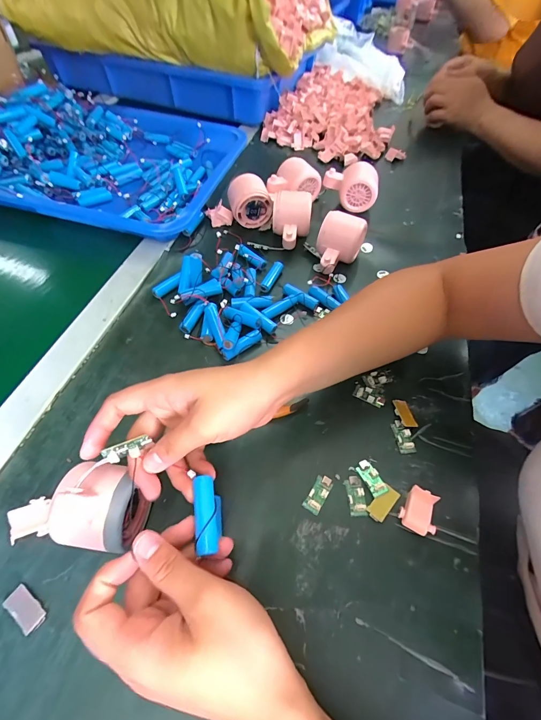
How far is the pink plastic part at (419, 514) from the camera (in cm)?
27.6
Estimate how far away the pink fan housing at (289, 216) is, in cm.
46.8
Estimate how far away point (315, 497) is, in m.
0.286
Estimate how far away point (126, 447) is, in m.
0.222
